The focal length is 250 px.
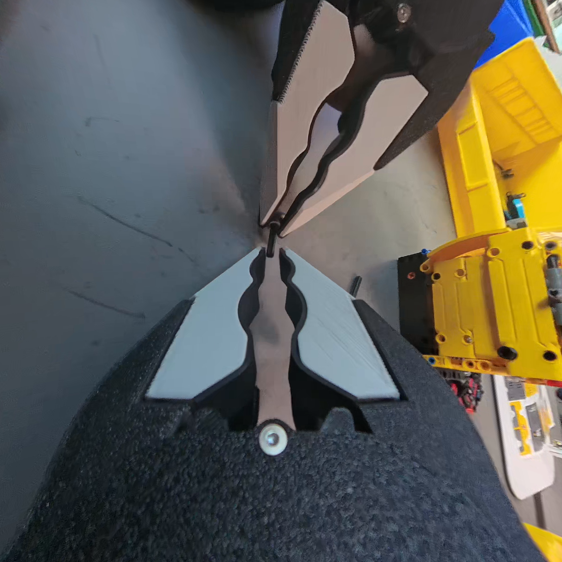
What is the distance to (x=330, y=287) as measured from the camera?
0.337ft

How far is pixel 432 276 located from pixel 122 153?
22.4 cm

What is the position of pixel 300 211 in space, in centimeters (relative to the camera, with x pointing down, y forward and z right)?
(-4.0, 14.5, 1.1)

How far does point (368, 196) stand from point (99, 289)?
22.2 cm

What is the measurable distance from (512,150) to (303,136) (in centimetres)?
56.1

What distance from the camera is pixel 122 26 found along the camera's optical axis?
13.1 centimetres

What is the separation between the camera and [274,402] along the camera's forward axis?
0.145 meters

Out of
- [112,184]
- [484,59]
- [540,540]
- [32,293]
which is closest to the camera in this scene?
[32,293]

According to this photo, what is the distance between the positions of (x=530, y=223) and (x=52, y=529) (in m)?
0.671

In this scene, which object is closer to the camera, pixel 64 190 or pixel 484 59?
pixel 64 190

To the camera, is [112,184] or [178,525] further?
[112,184]

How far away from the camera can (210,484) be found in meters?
0.046

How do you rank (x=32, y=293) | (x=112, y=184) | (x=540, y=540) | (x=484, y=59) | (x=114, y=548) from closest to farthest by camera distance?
(x=114, y=548) < (x=32, y=293) < (x=112, y=184) < (x=540, y=540) < (x=484, y=59)

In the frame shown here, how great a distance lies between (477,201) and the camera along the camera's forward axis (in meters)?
0.302

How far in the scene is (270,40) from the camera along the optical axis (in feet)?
0.643

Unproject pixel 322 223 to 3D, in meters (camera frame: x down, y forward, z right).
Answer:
(-0.044, 0.195, 0.031)

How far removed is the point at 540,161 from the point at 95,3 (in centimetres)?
65.6

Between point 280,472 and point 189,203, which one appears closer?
point 280,472

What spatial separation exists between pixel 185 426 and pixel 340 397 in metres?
0.038

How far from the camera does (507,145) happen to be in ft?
1.474

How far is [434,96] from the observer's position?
0.406 ft

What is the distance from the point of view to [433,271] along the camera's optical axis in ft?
0.689

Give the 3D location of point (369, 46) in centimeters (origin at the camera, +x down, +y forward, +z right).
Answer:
(-11.9, 12.7, 4.5)
